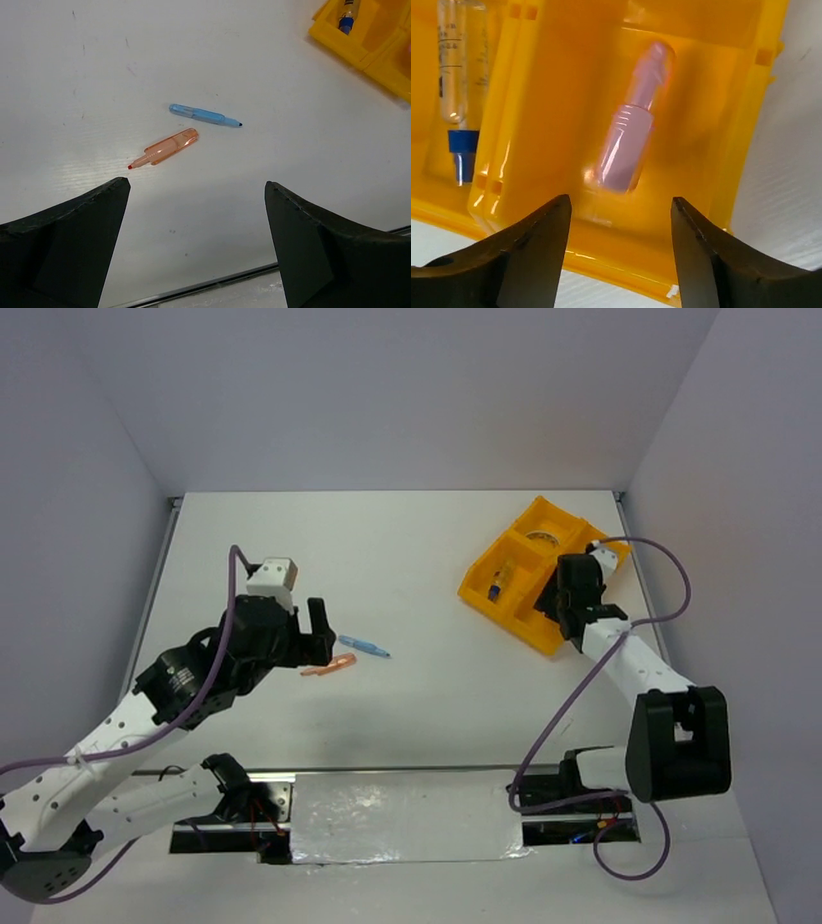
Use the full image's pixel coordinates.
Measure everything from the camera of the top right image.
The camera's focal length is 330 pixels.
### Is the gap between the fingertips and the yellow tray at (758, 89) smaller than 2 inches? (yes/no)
no

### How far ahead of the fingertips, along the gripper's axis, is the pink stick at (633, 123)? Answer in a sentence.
Measured along the approach axis, the fingertips are short of the pink stick at (633, 123) by 5.5 centimeters.

